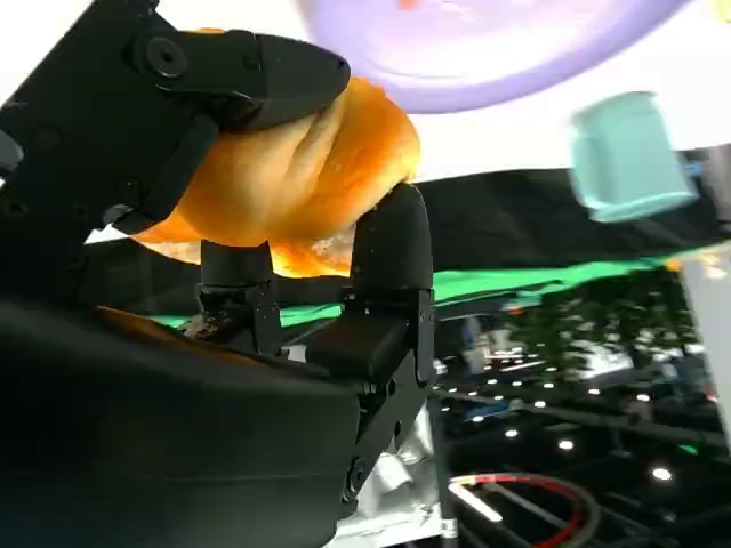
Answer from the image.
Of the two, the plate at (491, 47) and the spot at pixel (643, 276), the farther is the spot at pixel (643, 276).
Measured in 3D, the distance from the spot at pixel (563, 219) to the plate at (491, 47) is 0.66 m.
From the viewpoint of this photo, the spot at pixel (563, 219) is 0.85 m away.
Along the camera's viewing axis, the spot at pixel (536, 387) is 4.34 m out.
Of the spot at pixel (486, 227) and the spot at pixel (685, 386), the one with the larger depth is the spot at pixel (685, 386).
